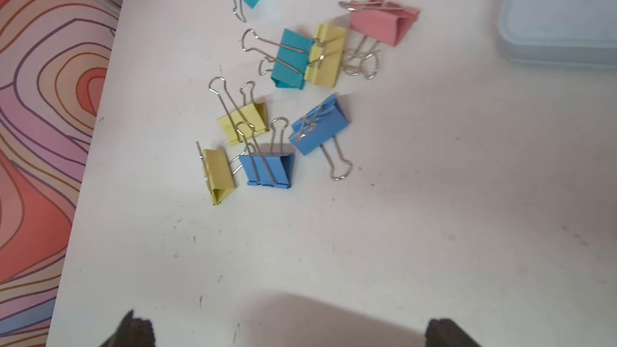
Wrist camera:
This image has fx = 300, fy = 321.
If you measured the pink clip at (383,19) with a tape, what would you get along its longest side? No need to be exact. I make the pink clip at (383,19) about 0.06 meters.
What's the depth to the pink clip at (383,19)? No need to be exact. Estimated at 0.26 meters.
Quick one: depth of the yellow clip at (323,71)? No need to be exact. I'd say 0.29 meters.
